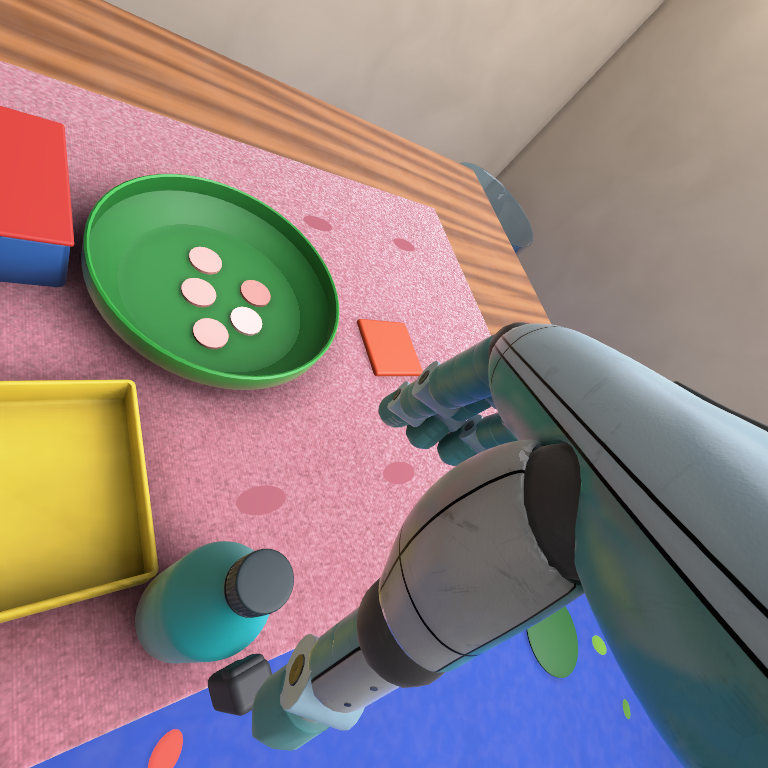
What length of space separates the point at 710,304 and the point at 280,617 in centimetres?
237.9

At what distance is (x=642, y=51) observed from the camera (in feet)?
7.356

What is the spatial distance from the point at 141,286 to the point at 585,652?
76.84 inches

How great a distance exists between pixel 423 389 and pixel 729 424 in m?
0.123

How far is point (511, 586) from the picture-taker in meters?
0.083

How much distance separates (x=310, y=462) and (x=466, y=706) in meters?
1.244

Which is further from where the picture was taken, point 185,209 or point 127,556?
point 185,209

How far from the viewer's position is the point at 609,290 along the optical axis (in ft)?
7.835

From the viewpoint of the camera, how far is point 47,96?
1.602ft

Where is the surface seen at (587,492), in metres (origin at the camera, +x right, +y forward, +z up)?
(0.035, 0.076, -0.019)

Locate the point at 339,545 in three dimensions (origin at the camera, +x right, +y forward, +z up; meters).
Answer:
(-0.045, 0.443, -0.162)

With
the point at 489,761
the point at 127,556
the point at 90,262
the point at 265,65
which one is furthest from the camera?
the point at 265,65

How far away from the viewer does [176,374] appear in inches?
15.82

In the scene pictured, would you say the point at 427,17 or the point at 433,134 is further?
the point at 433,134

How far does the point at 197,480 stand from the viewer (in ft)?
1.290

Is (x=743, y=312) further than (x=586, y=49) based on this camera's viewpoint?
No

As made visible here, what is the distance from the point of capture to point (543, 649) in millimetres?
1547

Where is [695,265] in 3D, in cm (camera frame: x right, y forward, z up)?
(147.4, 208.4, 56.1)

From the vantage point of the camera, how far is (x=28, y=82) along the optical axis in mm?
482

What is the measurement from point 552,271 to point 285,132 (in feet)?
7.402

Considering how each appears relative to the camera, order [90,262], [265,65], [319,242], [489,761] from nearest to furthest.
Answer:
1. [90,262]
2. [319,242]
3. [489,761]
4. [265,65]

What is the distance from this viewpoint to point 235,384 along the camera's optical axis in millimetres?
420

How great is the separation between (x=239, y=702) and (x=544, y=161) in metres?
3.047
